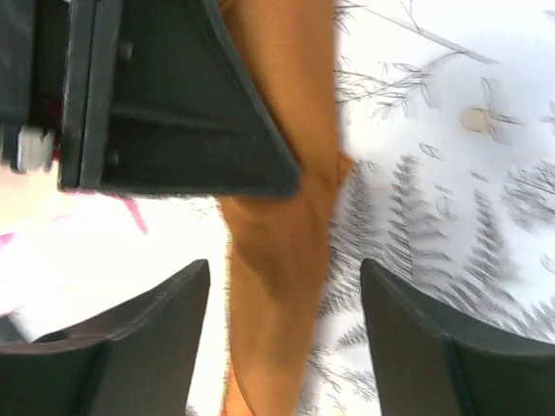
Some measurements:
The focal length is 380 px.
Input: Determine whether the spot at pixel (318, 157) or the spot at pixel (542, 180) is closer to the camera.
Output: spot at pixel (542, 180)
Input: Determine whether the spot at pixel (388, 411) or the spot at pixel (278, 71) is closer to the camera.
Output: spot at pixel (388, 411)
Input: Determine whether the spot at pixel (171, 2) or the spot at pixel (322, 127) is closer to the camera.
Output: spot at pixel (171, 2)
